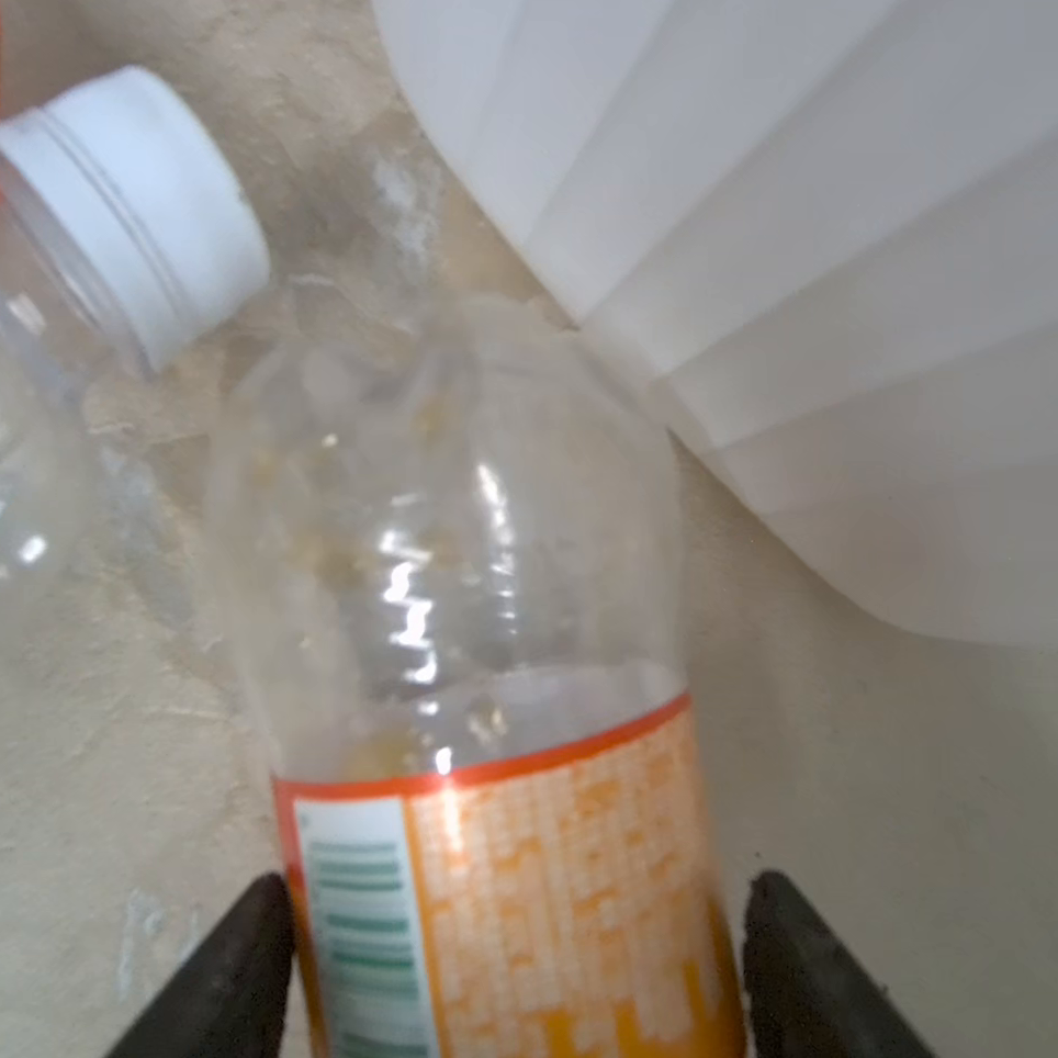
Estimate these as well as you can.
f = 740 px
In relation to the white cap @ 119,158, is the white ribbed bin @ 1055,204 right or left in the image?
right
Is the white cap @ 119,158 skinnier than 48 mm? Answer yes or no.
yes
